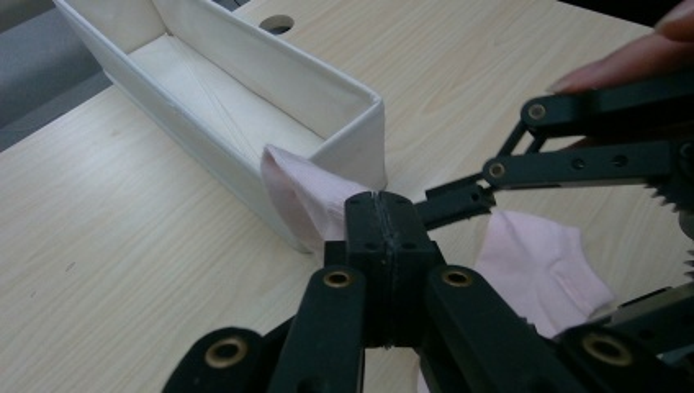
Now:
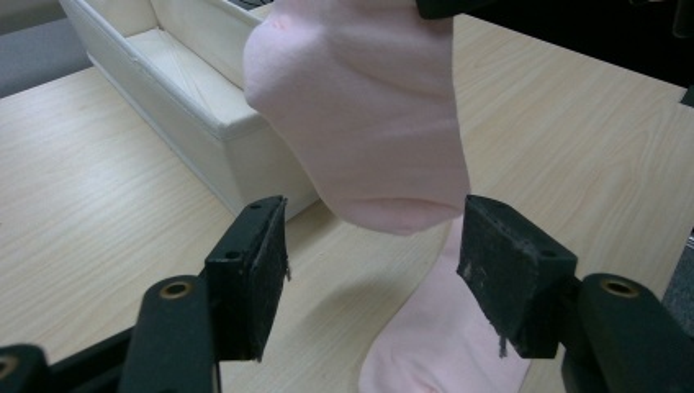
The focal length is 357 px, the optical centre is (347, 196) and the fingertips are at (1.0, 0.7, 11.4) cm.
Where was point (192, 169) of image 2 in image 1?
[233, 192]
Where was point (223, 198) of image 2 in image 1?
[267, 219]
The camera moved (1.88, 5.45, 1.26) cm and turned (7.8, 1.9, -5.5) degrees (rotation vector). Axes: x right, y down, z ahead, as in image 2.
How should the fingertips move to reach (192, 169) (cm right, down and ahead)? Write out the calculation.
Same point in image 1: (233, 192)
Lens distortion: small
Corrected for the turn = (233, 192) rotated by (-7.8, -1.9, 5.5) degrees = (218, 229)
Parallax in y = 229 - 169 = 60 px
Pixels from centre = 229 - 196 = 33 px
Depth = (focal length * move down - pixels from centre * move ahead) / parallax = (357 * 5.45 - 33 * 1.26) / 60 = (1945.65 - 41.58) / 60 = 1904.07 / 60 = 31.7 cm
Right of the camera = (x - centre x) * depth / focal length = (192 - 347) * 31.7 / 357 = -13.8 cm
Down from the camera = (y - centre y) * depth / focal length = (169 - 196) * 31.7 / 357 = -2.4 cm
Offset = (right, down, depth) - fingertips = (-13.8, -2.4, 31.7) - (1.0, 0.7, 11.4) = (-14.8, -3.1, 20.3) cm
Is that point where the fingertips would close? no
